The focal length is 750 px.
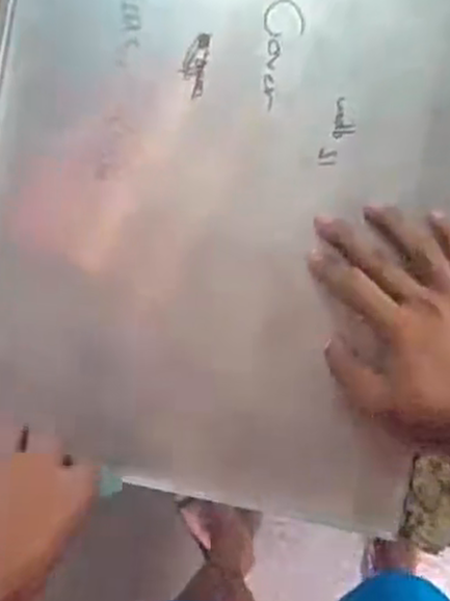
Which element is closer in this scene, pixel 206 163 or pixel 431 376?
pixel 431 376

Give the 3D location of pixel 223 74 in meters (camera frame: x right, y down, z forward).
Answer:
(-0.001, -0.159, 0.554)

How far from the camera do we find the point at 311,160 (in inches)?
21.23

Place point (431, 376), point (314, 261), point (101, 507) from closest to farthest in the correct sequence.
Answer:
point (431, 376)
point (314, 261)
point (101, 507)

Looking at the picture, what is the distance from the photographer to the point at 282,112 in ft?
1.789

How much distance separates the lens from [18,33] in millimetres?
583

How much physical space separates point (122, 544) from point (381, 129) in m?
0.973

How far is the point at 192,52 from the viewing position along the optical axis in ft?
1.834

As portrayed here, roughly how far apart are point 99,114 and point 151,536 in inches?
34.69

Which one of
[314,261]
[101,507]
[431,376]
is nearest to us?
[431,376]

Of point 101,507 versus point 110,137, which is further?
point 101,507

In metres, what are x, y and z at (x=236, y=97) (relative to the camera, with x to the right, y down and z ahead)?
(0.008, -0.142, 0.551)

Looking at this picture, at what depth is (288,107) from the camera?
545 mm

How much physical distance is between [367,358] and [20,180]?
285mm

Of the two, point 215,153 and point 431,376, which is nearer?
point 431,376

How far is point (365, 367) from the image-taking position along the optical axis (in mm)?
488

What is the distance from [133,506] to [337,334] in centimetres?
87.1

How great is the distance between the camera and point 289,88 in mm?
546

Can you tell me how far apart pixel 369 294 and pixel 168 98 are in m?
0.207

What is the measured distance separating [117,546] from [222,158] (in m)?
0.924

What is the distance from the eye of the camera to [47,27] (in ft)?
1.896

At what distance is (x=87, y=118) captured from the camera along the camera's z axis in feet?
1.857

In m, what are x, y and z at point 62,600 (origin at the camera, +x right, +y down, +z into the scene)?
(-0.310, 0.573, 1.380)
